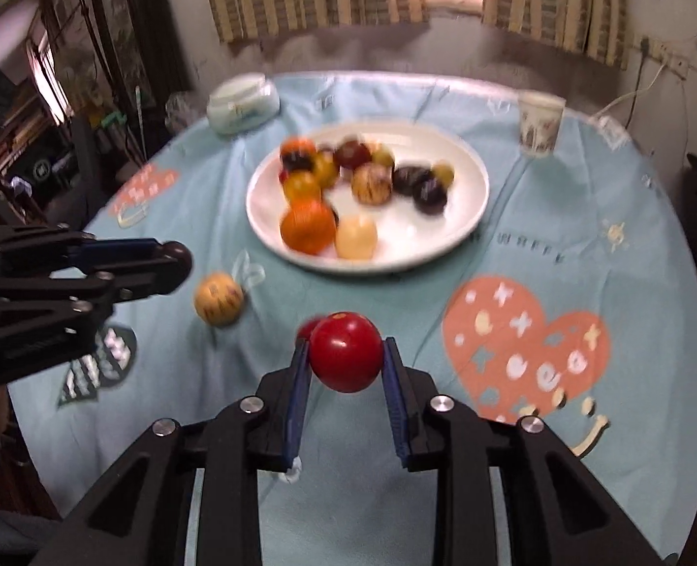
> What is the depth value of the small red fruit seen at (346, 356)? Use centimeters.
~10.6 centimeters.
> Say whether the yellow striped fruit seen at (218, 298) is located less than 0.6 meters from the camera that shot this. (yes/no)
Yes.
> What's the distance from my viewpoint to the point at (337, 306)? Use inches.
~9.7 inches.
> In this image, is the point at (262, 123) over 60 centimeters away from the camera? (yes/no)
No.
